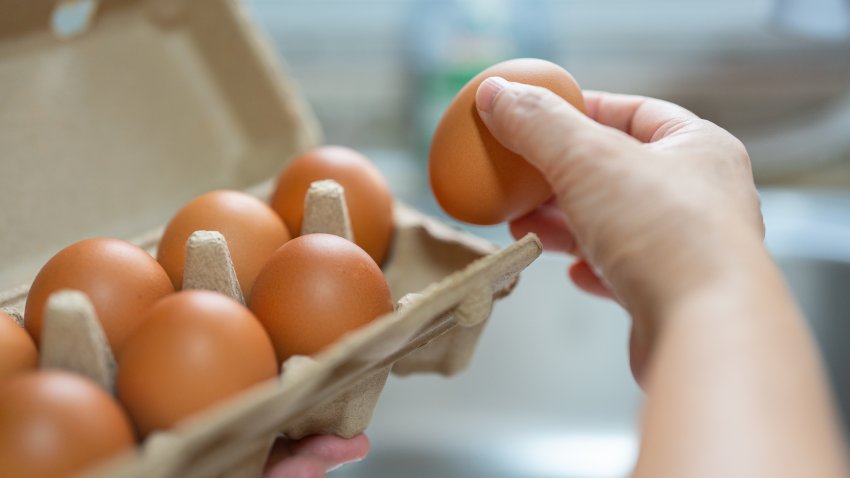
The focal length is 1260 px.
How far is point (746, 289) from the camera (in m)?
0.328
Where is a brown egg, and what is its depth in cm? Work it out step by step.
Position in the image: (484, 158)
Opposite edges: (458, 218), (534, 60)
Span in the image = √((534 - 458)² + (218 - 60)²) = 175 px
Physical span ≈ 5.5 cm
Distance from the camera = focal length × physical span / span in the image = 1260 × 5.5 / 175 = 39.6 cm
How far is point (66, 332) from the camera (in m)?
0.330
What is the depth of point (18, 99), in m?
0.442
